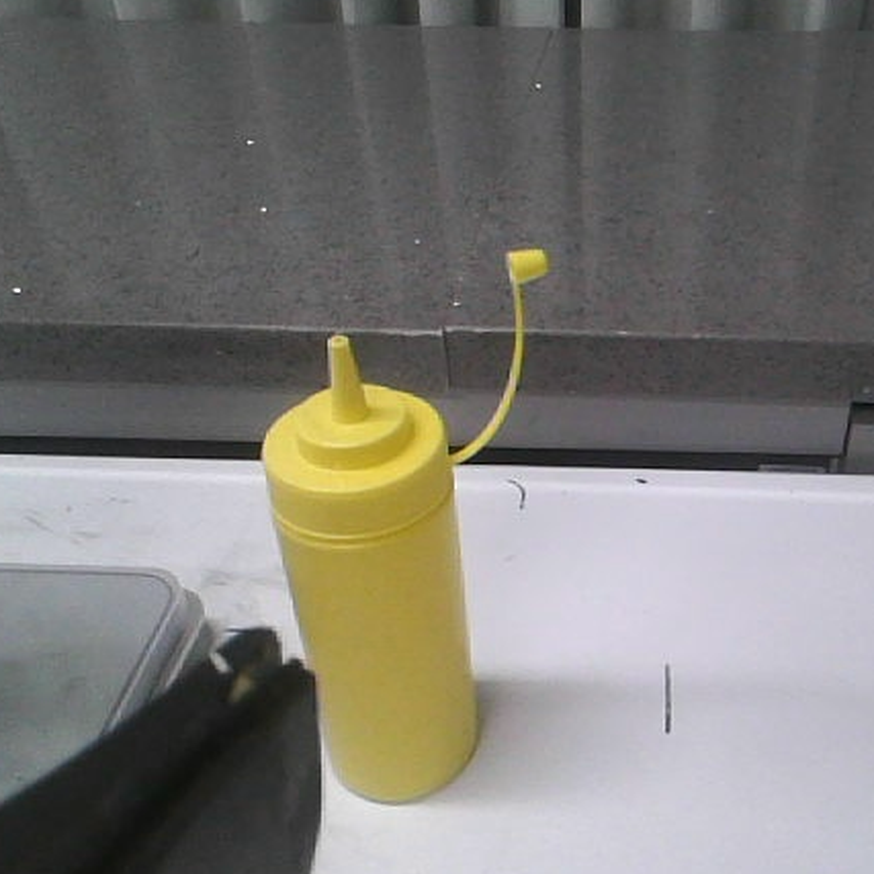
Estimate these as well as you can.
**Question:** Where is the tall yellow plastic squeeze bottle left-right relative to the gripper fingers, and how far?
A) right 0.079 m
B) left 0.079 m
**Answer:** B

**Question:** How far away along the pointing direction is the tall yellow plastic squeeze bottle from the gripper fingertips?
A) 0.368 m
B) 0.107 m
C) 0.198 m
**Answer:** C

